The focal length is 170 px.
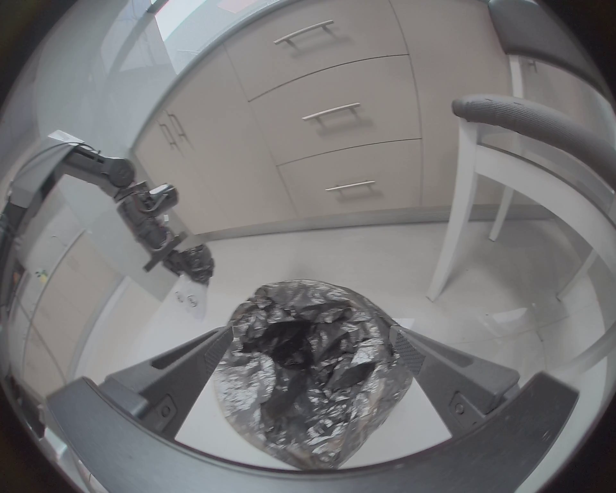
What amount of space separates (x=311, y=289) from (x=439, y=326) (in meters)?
0.356

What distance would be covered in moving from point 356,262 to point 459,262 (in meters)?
0.344

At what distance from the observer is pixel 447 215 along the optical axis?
52.1 centimetres

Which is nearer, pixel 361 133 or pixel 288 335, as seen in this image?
pixel 288 335

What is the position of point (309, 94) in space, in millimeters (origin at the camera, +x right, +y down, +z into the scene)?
(3, -399, 340)

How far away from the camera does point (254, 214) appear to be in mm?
717

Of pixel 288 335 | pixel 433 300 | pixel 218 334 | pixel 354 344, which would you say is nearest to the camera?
pixel 218 334

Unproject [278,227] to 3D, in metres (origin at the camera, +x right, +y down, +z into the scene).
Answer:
(-0.152, -0.097, 0.827)

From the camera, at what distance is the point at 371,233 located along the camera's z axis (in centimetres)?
63.4

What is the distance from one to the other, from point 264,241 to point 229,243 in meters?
0.286

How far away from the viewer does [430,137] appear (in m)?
0.333

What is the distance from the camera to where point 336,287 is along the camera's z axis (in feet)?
0.755

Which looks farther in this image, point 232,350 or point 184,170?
point 184,170

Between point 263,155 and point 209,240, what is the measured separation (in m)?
0.861

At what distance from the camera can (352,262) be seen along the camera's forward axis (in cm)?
56.5

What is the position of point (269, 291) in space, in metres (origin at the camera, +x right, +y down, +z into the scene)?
(-0.062, 0.071, 0.255)

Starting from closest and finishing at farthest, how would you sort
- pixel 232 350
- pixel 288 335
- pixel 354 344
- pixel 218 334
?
pixel 218 334
pixel 354 344
pixel 232 350
pixel 288 335

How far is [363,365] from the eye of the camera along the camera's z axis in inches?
5.81

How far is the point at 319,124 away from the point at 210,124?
380 millimetres

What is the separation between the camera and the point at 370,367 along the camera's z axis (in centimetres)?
14.4

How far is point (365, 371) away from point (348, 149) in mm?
505

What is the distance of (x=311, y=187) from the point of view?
55.5 centimetres

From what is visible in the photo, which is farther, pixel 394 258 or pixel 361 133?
pixel 394 258
